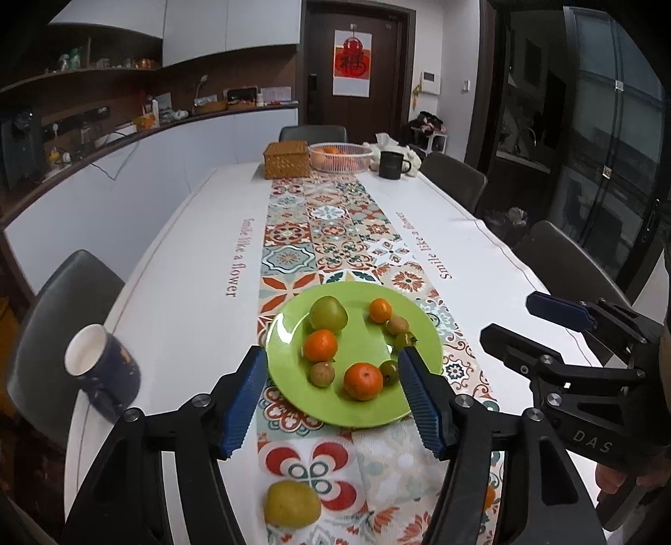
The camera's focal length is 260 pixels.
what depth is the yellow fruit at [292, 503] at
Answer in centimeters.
14.7 centimetres

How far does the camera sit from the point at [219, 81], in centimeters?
141.1 centimetres

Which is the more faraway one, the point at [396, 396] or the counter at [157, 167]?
the counter at [157, 167]

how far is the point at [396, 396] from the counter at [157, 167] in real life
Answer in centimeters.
164.5 centimetres

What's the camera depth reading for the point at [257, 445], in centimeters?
22.1 centimetres

